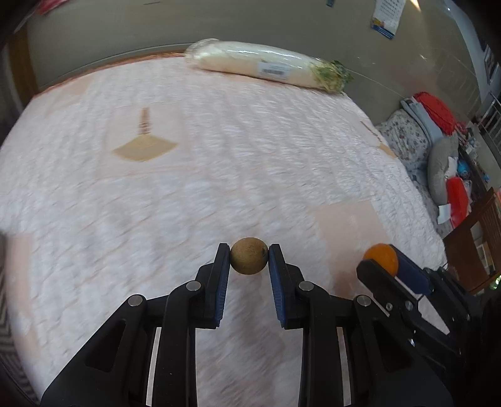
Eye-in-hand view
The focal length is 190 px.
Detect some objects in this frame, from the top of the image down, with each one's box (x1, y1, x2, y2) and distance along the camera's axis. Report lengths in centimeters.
- wrapped white radish: [186, 39, 353, 93]; 26.6 cm
- white quilted bedspread: [0, 58, 445, 407]; 15.5 cm

